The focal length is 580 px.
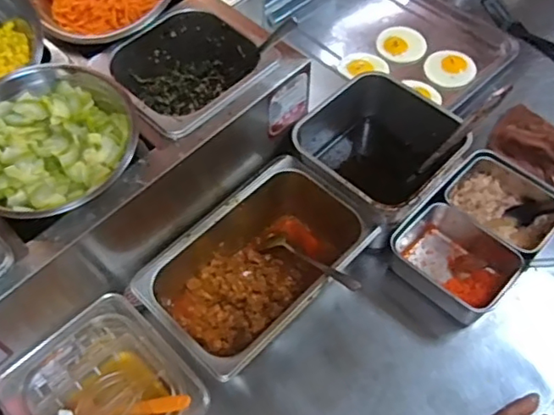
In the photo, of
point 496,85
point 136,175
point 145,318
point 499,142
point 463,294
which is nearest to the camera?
point 136,175

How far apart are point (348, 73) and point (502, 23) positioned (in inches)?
12.10

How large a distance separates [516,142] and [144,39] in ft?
1.810

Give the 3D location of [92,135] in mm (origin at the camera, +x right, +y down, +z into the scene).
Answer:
(-193, -76, 601)

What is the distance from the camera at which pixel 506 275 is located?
0.716m

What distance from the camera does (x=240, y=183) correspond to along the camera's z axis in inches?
28.02

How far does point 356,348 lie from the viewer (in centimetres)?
69.9

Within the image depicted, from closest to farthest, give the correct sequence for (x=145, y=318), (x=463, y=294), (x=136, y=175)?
(x=136, y=175) → (x=145, y=318) → (x=463, y=294)

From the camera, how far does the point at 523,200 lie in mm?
809

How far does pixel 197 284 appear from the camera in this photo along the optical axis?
70.4 cm

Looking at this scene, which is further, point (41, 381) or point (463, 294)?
point (463, 294)

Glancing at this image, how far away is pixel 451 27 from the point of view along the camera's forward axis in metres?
1.032

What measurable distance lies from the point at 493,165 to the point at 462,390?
12.08 inches

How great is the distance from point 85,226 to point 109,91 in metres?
0.153

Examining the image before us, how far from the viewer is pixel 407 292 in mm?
770

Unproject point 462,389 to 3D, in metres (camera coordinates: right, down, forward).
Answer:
(0.215, 0.210, 0.669)

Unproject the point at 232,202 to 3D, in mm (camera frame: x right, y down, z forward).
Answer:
(-54, -6, 702)

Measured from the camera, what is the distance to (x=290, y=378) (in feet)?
2.201

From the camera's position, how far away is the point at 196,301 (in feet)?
2.297

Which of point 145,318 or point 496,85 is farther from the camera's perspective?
point 496,85

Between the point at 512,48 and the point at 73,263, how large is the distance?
795mm

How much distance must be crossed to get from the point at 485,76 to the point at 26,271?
2.514 feet

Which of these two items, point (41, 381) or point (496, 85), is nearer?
point (41, 381)
